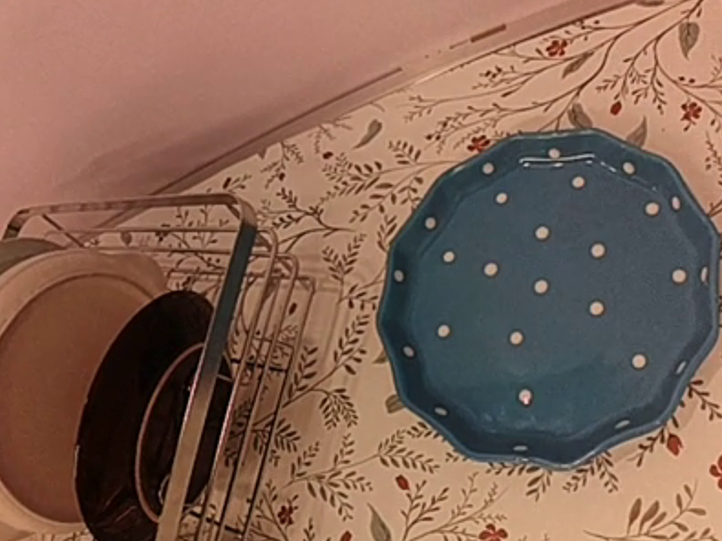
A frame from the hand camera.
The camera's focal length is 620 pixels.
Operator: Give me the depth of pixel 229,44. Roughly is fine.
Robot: 45 cm
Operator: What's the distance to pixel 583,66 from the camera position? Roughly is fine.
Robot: 39 cm
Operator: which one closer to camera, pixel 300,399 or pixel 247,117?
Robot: pixel 300,399
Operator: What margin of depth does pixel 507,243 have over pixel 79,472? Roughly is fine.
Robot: 9 cm
